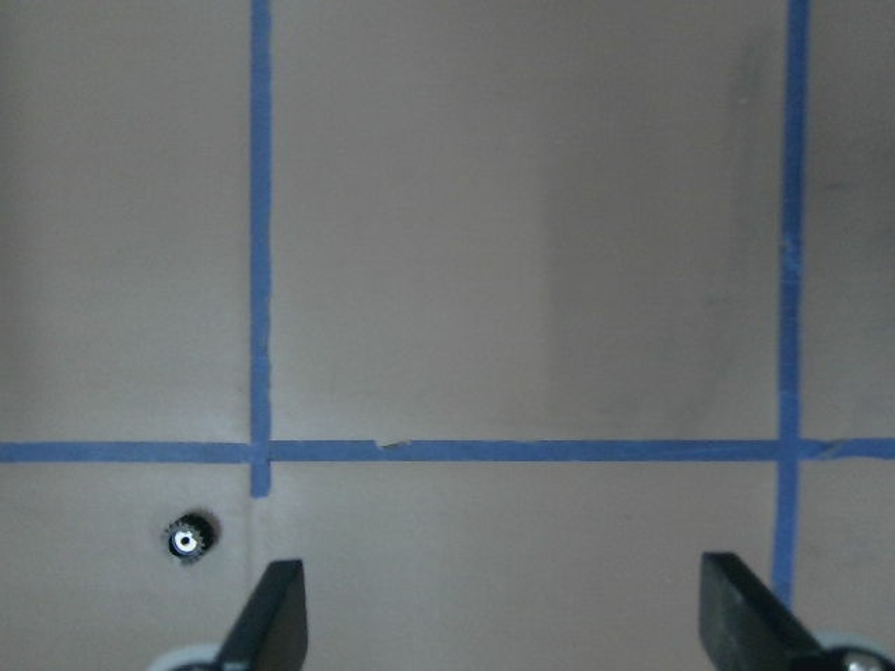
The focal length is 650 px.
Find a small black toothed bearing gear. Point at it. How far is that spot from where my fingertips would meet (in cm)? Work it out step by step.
Where the fingertips would meet: pixel (498, 569), depth ≈ 16.0 cm
Small black toothed bearing gear: pixel (190, 537), depth ≈ 30.5 cm
Ahead = object depth - fingertip depth = 30.5 - 16.0 = 14.5 cm
Right of the fingertips ≈ -13.3 cm
Down from the fingertips ≈ 3.7 cm
Distance = sqrt(ahead^2 + right^2 + down^2) = sqrt(14.5^2 + (-13.3)^2 + 3.7^2) = 20.0 cm
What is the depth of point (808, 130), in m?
0.292
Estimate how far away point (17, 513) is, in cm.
31.2
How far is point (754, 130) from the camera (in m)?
0.293
